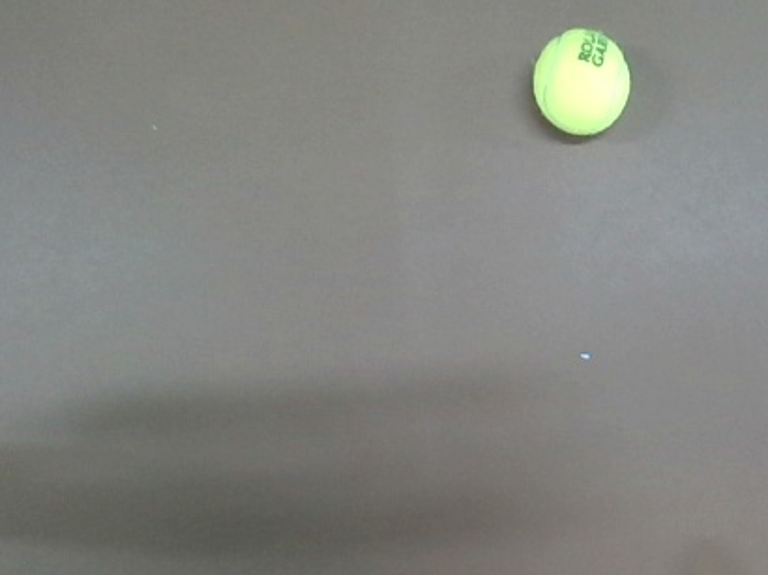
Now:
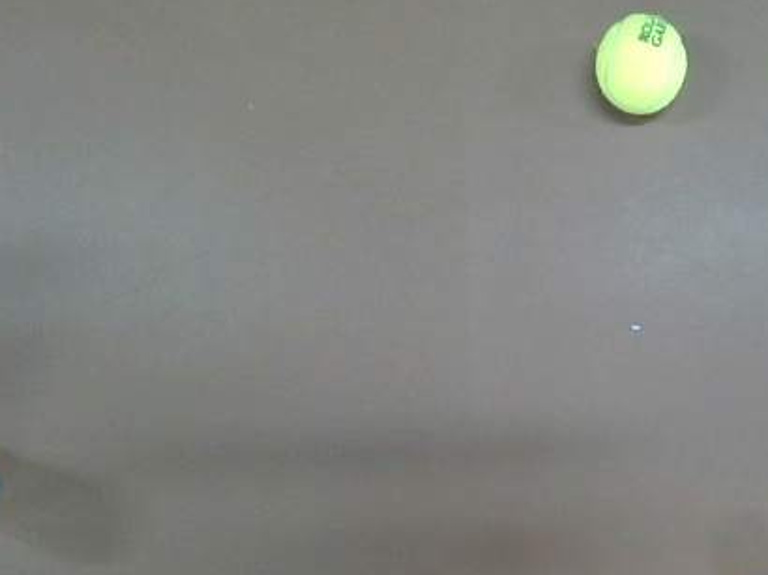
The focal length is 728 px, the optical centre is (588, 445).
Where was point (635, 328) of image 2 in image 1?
[584, 357]
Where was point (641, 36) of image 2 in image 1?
[581, 55]
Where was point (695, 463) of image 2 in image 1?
[651, 492]
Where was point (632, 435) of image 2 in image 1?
[585, 467]
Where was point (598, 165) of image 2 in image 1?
[539, 188]
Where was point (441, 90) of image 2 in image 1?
[367, 109]
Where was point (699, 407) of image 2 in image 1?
[653, 436]
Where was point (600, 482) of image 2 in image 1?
[554, 515]
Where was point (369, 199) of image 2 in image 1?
[295, 227]
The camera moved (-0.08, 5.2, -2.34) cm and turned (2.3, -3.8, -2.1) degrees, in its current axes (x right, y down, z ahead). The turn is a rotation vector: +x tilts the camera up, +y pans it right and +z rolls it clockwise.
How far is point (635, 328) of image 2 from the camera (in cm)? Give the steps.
Same point in image 1: (584, 357)
Lens distortion: small
Corrected for the turn = (584, 357) rotated by (-2.3, 3.8, 2.1) degrees = (635, 387)
Shift in y = 387 - 328 = 59 px
Pixels from centre = 387 - 445 = -58 px
Depth = (focal length * move down - pixels from centre * move ahead) / shift = (728 * 5.2 - (-58) * (-2.34)) / 59 = (3785.6 - 135.72) / 59 = 3649.88 / 59 = 61.9 cm
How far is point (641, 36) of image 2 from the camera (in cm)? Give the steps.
Same point in image 1: (581, 55)
Lens distortion: small
Corrected for the turn = (581, 55) rotated by (-2.3, 3.8, 2.1) degrees = (642, 92)
Shift in y = 92 - 36 = 56 px
Pixels from centre = 92 - 445 = -353 px
Depth = (focal length * move down - pixels from centre * move ahead) / shift = (728 * 5.2 - (-353) * (-2.34)) / 56 = (3785.6 - 826.02) / 56 = 2959.58 / 56 = 52.8 cm
